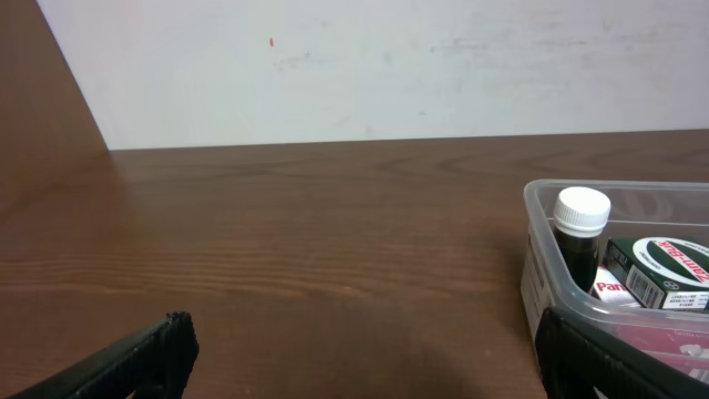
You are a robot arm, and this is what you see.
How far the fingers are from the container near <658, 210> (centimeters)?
29.4

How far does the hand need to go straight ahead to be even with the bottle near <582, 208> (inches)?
4.8

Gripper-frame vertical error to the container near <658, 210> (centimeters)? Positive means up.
-5.5

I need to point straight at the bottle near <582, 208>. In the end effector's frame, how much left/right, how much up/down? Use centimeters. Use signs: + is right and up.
[+13.7, -2.8]

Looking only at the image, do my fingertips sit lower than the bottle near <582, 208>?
yes

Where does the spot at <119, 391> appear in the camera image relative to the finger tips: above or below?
below

